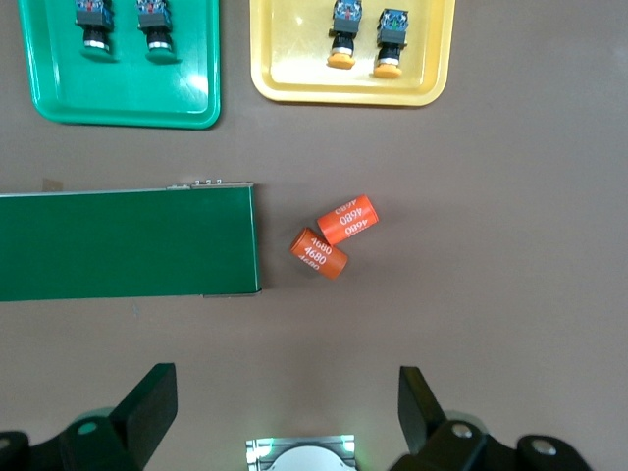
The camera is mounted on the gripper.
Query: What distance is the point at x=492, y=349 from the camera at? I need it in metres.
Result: ~0.654 m
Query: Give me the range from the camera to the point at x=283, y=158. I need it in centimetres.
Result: ~56.3 cm
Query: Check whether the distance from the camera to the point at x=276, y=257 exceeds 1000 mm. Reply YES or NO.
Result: NO
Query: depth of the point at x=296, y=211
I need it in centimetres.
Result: ~58.6 cm
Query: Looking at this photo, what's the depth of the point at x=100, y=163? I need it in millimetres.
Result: ~557 mm
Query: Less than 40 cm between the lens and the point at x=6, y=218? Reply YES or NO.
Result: NO
